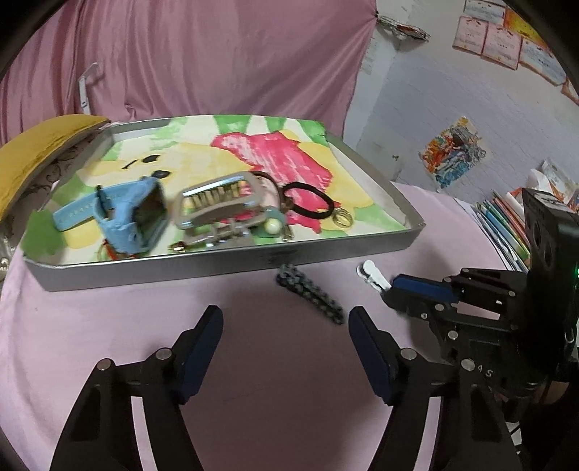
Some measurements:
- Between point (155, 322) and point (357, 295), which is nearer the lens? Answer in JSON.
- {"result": "point (155, 322)"}
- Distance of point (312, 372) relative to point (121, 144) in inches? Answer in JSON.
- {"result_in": 13.4}
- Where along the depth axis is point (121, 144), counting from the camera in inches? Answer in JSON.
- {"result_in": 8.5}
